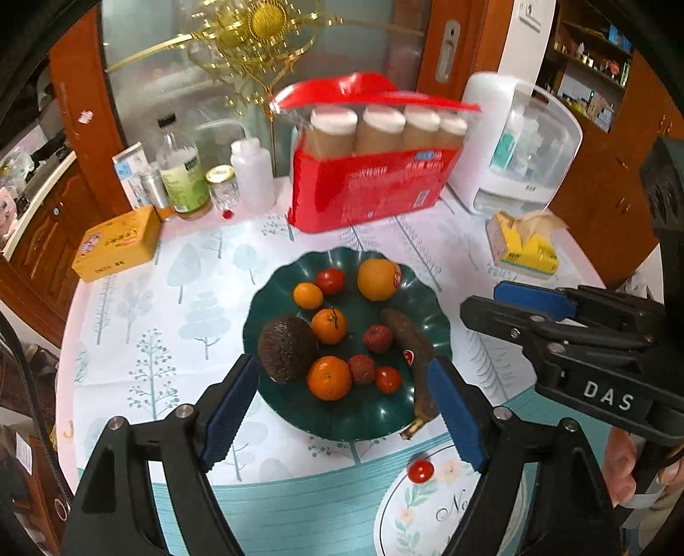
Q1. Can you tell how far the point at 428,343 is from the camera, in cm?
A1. Its depth is about 26.7cm.

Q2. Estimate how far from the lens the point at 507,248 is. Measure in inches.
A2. The camera is 14.5in from the point at 507,248.

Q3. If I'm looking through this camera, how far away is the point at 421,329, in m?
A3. Depth: 0.312m.

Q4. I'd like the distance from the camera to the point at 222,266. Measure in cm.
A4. Close to 36.1cm.

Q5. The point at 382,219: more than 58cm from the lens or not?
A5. Nope.

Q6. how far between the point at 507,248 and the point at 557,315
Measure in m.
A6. ~0.296m

